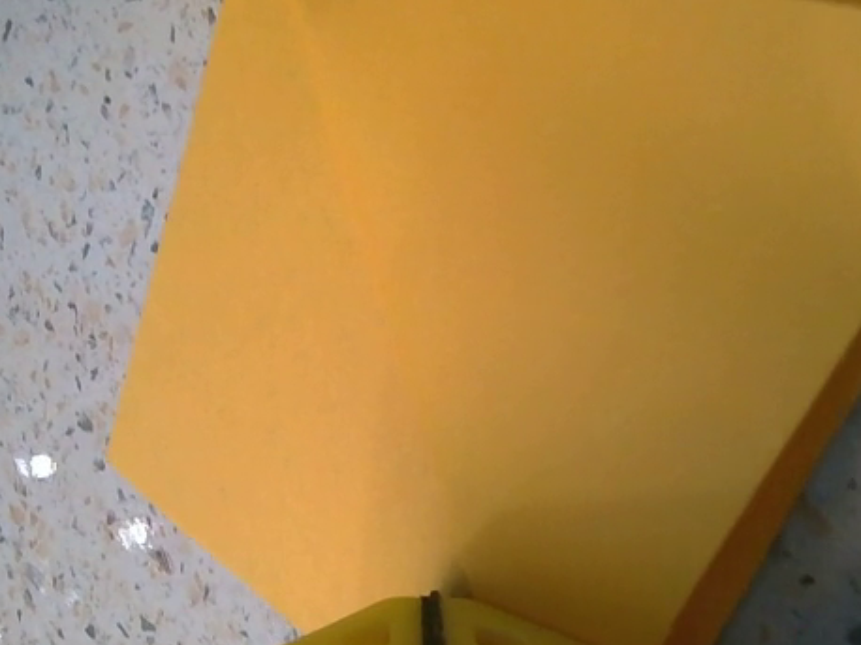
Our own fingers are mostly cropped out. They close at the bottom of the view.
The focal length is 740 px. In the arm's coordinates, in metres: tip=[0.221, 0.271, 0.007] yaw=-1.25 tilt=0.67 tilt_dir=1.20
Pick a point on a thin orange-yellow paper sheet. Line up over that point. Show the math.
Thin orange-yellow paper sheet: at (540, 226)
Where the gripper would land: (434, 638)
Gap right in the image ≈ 0.016 m
Gap up in the image ≈ 0.051 m
Image right, in the arm's axes = (cos(yaw), sin(yaw)) = (cos(-1.25), sin(-1.25)) = (0.315, -0.949)
Image up, in the arm's axes = (-sin(yaw), cos(yaw)) = (0.949, 0.315)
Move = gap right · image right + gap up · image up = 0.016 · (0.315, -0.949) + 0.051 · (0.949, 0.315) = (0.053, 0.001) m
Goal = tip + move = (0.221, 0.271) + (0.053, 0.001) = (0.274, 0.272) m
Length of the move = √(0.053² + 0.001²) = 0.053 m
Already lined up (within 0.02 m)? 0.053 ≥ 0.02, so no
